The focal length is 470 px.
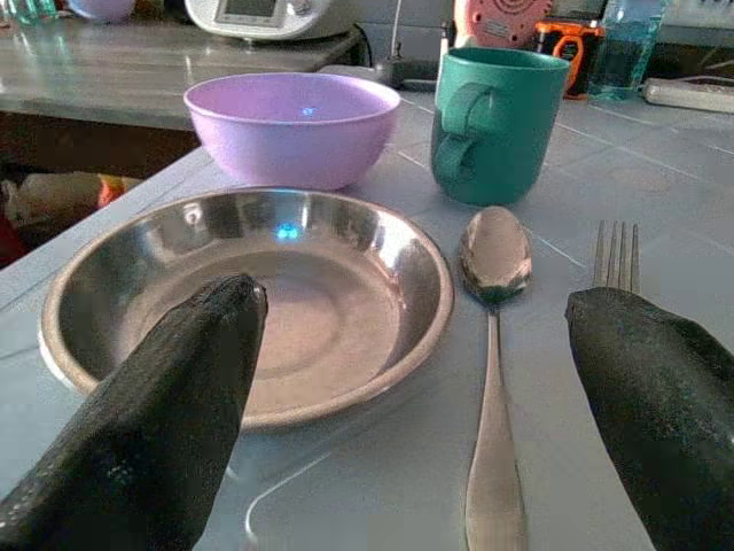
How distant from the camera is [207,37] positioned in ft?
2.726

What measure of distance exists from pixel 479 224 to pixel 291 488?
0.169 metres

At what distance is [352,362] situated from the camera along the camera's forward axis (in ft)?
0.634

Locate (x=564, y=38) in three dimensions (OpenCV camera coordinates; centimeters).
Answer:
(24.2, -28.6, 56.7)

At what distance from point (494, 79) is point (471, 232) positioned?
9.2 cm

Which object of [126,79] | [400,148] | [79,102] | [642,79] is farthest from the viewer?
[642,79]

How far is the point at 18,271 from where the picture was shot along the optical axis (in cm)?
23.5

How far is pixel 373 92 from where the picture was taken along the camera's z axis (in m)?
0.349

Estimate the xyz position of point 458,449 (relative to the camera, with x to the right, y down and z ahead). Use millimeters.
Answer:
(32, 63, 164)

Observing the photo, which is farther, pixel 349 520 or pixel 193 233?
pixel 193 233

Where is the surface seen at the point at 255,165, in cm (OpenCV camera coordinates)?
(-6.8, -6.3, 27.9)

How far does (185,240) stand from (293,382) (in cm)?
10.4

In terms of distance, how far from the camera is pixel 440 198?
335 millimetres

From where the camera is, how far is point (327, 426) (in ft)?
0.553

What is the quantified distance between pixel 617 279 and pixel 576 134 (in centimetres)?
29.6

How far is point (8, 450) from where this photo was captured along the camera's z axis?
0.504 feet

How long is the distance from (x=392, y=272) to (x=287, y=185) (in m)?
0.101

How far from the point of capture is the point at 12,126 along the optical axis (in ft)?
1.748

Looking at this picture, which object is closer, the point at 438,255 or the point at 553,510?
the point at 553,510

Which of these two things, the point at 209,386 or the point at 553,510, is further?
the point at 553,510

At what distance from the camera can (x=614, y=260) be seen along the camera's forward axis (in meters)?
0.249

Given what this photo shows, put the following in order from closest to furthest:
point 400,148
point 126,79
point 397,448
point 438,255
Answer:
point 397,448
point 438,255
point 400,148
point 126,79

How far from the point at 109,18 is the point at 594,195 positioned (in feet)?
3.171
